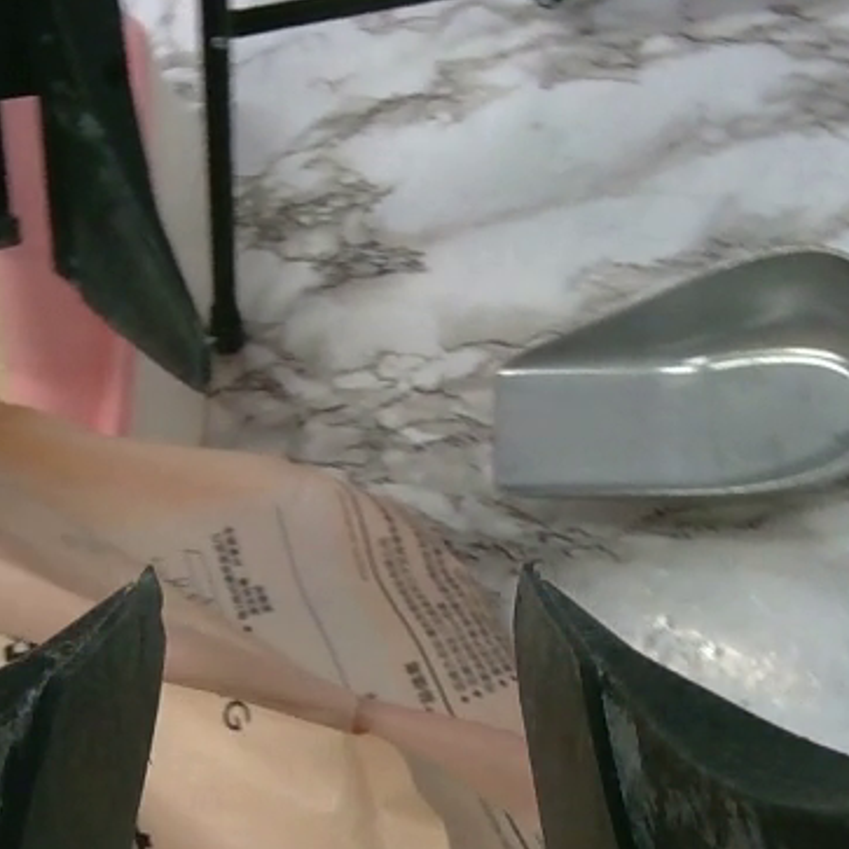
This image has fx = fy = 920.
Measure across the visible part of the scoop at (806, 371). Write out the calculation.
Real size ≈ 7.6 cm
Edge pixels: (791, 250), (821, 487)
Apparent size = √((821 − 791)² + (487 − 250)²) = 239 px
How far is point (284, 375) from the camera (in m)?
0.452
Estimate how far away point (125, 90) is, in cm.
23.4
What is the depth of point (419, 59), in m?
0.474
